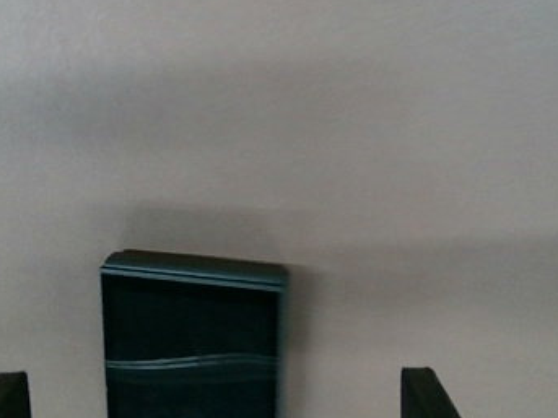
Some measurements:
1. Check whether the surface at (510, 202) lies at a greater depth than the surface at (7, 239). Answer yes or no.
no
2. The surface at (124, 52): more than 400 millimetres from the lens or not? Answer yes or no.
no
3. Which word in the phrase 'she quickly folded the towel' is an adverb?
Quickly
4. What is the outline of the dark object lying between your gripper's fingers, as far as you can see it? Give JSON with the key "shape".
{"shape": "rectangular"}
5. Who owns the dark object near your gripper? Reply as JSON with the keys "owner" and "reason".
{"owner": null, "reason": "A photo can't show who owns it."}
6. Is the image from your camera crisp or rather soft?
Rather soft and slightly grainy
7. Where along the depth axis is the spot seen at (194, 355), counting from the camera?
244 millimetres
